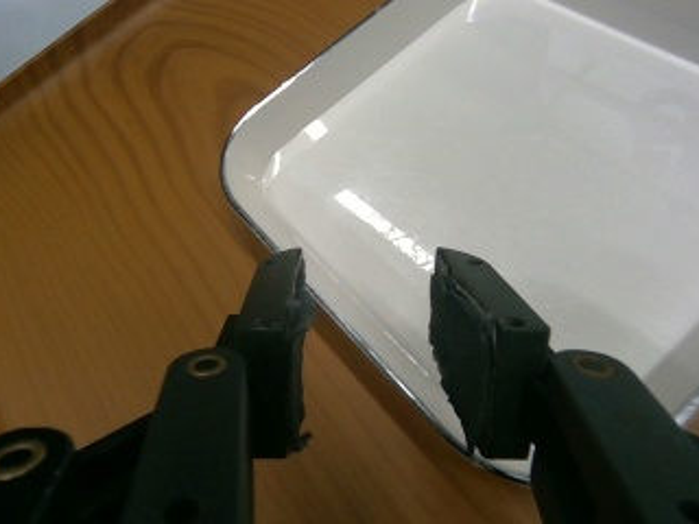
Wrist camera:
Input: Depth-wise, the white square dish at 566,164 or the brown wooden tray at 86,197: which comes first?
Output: The white square dish.
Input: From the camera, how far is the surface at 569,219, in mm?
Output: 145 millimeters.
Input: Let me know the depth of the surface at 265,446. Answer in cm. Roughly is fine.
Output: 7 centimeters.
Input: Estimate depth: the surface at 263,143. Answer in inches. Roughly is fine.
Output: 7 inches.
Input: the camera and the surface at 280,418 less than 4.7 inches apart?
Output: Yep.
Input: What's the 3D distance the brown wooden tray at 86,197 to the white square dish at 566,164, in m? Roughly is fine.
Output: 0.18 meters.
